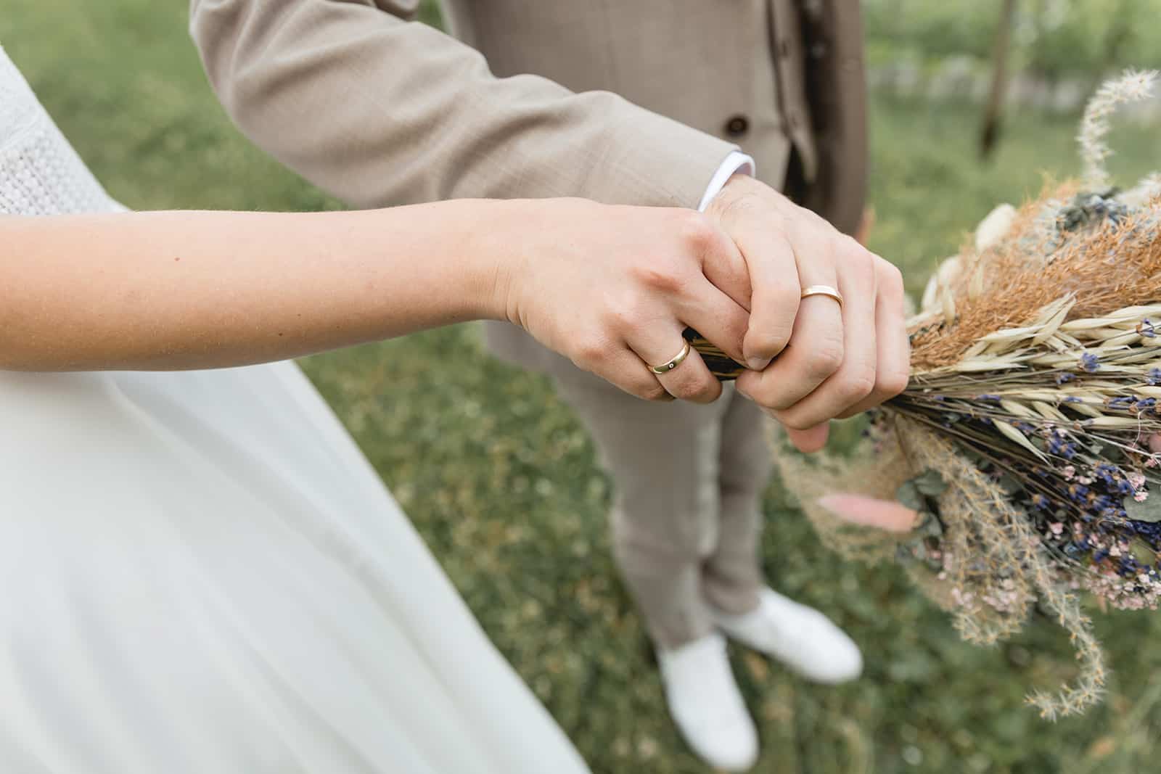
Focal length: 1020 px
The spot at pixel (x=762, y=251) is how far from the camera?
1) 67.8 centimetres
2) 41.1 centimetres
1)
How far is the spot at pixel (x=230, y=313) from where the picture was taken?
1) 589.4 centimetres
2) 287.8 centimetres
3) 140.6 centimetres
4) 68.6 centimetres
4)
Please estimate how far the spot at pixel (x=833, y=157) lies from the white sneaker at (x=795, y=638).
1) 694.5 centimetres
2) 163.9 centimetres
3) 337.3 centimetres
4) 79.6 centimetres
4)
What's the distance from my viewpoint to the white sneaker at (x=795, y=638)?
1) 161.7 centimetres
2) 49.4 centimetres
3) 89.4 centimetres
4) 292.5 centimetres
1)
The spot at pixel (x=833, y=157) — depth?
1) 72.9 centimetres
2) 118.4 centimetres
2)
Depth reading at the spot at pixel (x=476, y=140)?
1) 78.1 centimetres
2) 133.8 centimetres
1)
